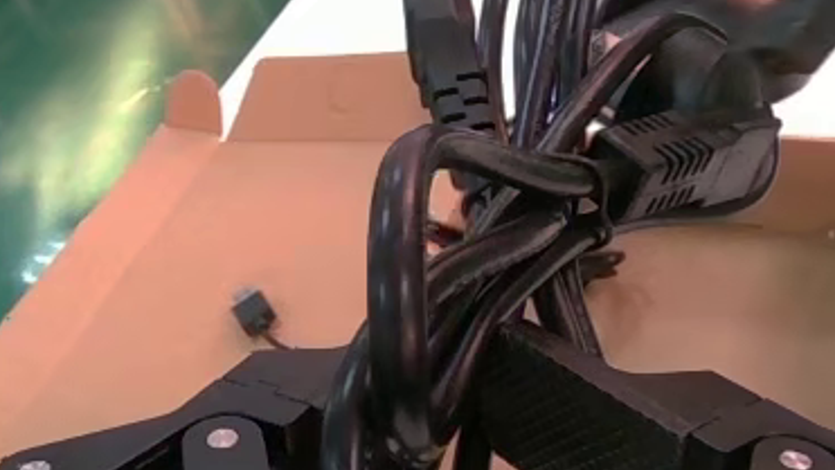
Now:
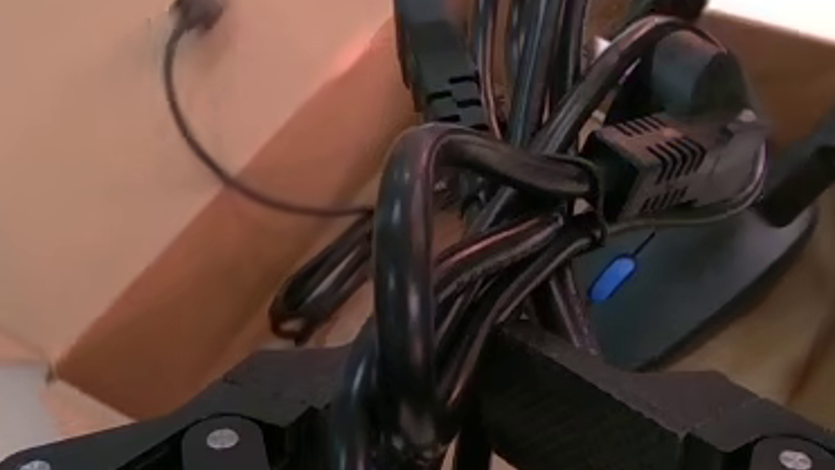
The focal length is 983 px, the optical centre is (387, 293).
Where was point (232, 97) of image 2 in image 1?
[349, 308]
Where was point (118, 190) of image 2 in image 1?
hidden
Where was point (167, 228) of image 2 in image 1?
hidden
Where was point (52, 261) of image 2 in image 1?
out of view
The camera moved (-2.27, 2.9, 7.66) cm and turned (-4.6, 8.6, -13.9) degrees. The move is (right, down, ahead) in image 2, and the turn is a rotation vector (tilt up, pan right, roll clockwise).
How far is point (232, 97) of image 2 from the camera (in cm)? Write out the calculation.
In image 1: (349, 308)
Lens distortion: small
Without the rotation = (349, 308) rotated by (4.6, -8.6, 13.9) degrees = (207, 201)
Disparity in y = 201 - 97 = 104 px
Pixels from centre = 201 - 293 = -92 px
Depth = (focal length · move down - pixels from centre · move ahead) / disparity = (983 · 2.9 - (-92) · 7.66) / 104 = (2850.7 - (-704.72)) / 104 = 3555.42 / 104 = 34.2 cm
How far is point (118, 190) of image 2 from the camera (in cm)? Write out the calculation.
In image 1: hidden, so can't triangulate
Depth ≈ 31.1 cm
